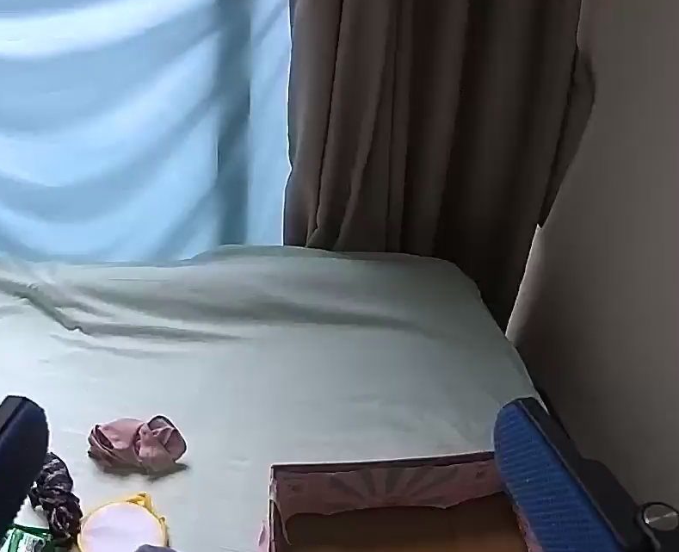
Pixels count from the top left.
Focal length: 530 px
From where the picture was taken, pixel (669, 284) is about 27 inches away.
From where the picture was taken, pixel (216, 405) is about 28 inches away.
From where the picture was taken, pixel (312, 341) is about 33 inches away.
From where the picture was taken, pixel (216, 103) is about 42 inches away.
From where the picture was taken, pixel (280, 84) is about 42 inches away.
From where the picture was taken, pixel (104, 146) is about 42 inches away.
